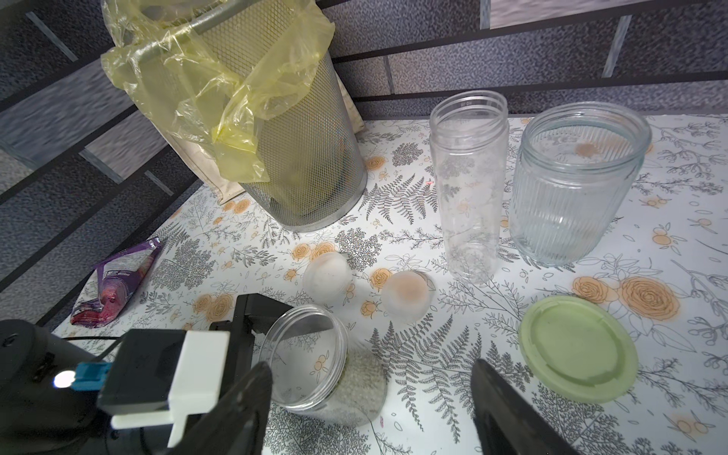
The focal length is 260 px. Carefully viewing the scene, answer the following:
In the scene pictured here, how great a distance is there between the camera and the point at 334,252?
382 mm

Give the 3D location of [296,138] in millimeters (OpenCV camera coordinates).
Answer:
(-85, -100, 303)

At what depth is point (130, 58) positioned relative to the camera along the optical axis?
0.219 m

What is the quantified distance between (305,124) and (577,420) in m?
0.365

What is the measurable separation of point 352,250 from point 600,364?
28.1 cm

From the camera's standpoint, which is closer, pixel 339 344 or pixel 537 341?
pixel 339 344

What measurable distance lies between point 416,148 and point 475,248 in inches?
10.53

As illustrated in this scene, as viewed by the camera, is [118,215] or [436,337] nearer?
[436,337]

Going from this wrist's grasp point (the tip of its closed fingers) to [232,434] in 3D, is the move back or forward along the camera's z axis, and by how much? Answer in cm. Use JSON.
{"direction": "back", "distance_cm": 1.8}

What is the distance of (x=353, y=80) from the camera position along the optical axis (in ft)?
1.910

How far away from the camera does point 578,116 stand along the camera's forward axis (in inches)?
8.46

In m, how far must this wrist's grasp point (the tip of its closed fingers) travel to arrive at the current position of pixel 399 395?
0.185

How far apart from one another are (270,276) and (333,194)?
6.03 inches

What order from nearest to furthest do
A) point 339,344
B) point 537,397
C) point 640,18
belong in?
point 339,344 < point 537,397 < point 640,18

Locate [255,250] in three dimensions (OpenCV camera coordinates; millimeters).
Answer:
(-195, 33, 442)

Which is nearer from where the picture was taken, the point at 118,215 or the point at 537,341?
the point at 537,341

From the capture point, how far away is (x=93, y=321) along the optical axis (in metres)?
0.433

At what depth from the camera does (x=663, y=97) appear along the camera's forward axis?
36.4 centimetres

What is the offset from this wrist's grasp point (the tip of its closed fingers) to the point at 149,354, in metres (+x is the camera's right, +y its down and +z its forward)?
(-0.102, 0.004, 0.023)

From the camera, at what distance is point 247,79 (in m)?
0.229

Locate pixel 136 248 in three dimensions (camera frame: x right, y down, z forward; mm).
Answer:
(-477, 37, 524)

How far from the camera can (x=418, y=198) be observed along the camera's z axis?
393 mm

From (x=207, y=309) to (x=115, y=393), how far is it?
0.323m

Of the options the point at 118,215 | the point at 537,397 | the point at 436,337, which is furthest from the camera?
the point at 118,215

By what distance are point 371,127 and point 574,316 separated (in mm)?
469

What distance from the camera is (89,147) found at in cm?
50.6

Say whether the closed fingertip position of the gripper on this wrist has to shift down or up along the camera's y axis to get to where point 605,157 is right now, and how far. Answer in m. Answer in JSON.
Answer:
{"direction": "up", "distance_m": 0.101}
